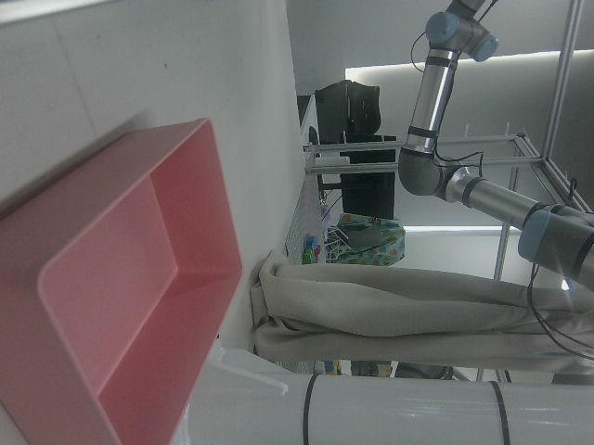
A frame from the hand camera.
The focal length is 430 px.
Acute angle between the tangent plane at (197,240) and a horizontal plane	90°
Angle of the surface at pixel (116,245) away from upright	89°
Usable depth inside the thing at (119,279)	3.9 inches
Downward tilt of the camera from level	11°
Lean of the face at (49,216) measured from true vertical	4°
